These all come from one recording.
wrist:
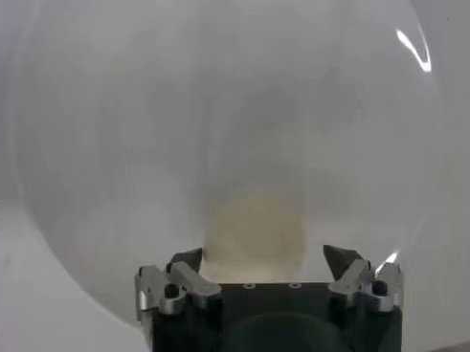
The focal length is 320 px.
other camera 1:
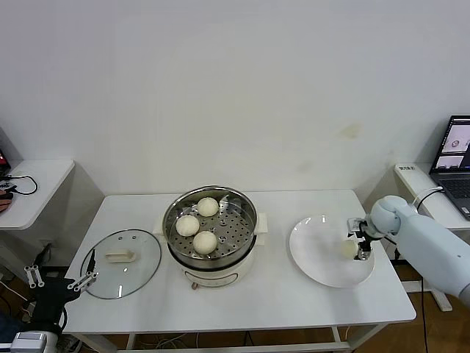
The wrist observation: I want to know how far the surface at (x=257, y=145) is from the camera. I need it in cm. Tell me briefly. Estimated at 24.3 cm.
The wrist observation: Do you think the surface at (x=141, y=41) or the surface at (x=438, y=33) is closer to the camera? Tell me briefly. Going with the surface at (x=141, y=41).
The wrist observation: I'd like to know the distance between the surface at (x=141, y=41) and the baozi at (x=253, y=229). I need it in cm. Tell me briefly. Straight line: 15.6 cm.
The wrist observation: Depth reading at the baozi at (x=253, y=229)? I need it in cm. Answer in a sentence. That's 24.9 cm.
